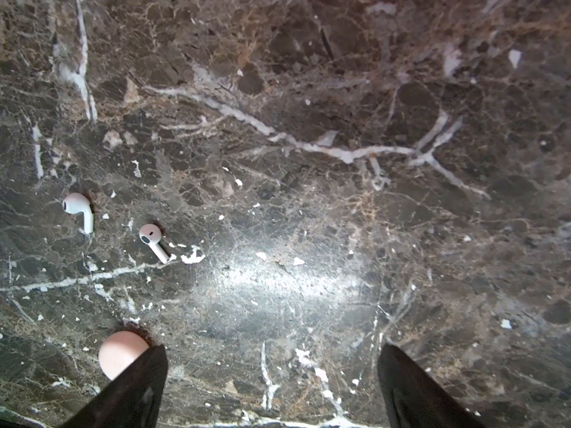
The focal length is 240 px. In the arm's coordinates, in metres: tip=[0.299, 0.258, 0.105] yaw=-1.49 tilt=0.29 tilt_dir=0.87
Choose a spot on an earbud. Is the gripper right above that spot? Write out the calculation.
Earbud: at (74, 204)
Spot straight below the gripper: (293, 260)
Error right in the picture ≈ -0.169 m
Error up in the picture ≈ 0.038 m
Picture right, in the arm's axes = (cos(yaw), sin(yaw)) = (cos(-1.49), sin(-1.49)) = (0.081, -0.997)
Picture up, in the arm's axes = (-sin(yaw), cos(yaw)) = (0.997, 0.081)
Move = error right × picture right + error up × picture up = -0.169 × (0.081, -0.997) + 0.038 × (0.997, 0.081) = (0.024, 0.172) m
Goal = tip + move = (0.299, 0.258) + (0.024, 0.172) = (0.323, 0.430) m
Distance to move = √(0.024² + 0.172²) = 0.174 m
Lined up (within 0.02 m)? 0.174 ≥ 0.02, so no
